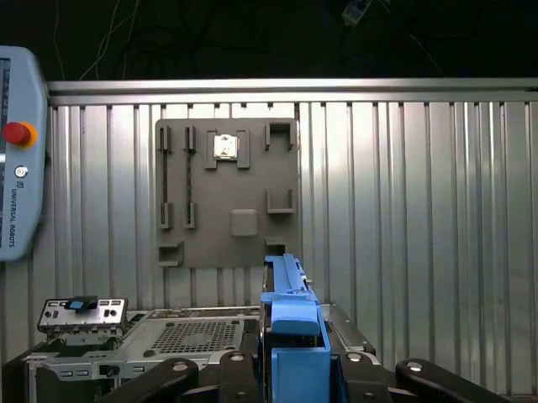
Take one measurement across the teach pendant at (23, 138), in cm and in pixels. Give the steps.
Physical size ~ 28.6 cm
Edge pixels: (23, 48), (23, 255)
Apparent size = 255 - 48 = 207 px
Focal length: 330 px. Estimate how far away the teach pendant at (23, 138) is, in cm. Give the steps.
Distance from the camera = focal length * physical size / apparent size = 330 * 28.6 / 207 = 45.6 cm
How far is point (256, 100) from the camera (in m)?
0.492
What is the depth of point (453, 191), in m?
0.502
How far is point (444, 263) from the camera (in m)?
0.500
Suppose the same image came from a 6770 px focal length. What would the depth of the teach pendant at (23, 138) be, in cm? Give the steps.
Distance from the camera = focal length * physical size / apparent size = 6770 * 28.6 / 207 = 935.4 cm
